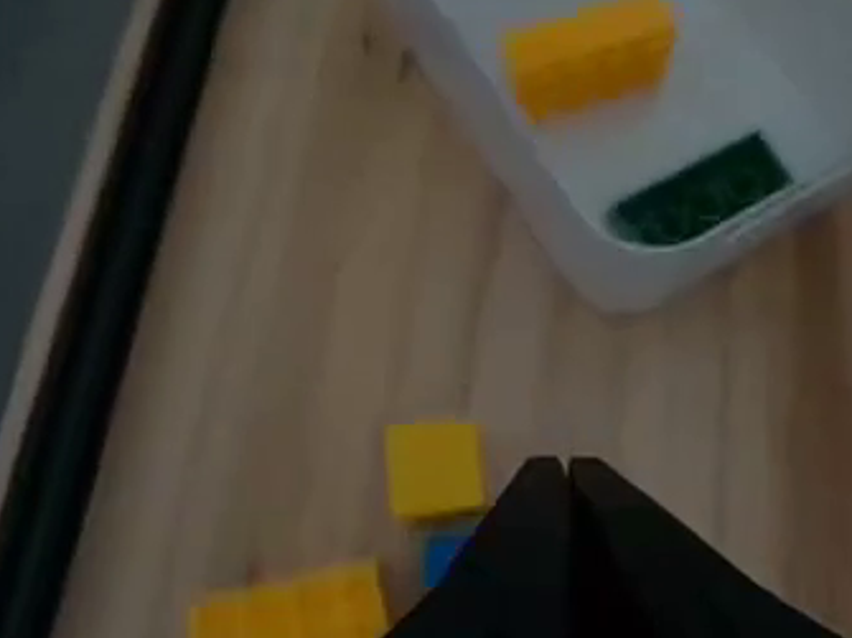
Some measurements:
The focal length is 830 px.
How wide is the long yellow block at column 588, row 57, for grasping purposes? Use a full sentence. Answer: The long yellow block at column 588, row 57 is approximately 3.5 cm in width.
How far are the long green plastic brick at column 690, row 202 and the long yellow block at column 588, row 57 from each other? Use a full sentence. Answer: distance from the long green plastic brick at column 690, row 202 to the long yellow block at column 588, row 57 is roughly 6.6 cm
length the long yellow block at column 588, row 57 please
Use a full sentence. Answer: Along its longest axis, the long yellow block at column 588, row 57 measures 6.1 cm.
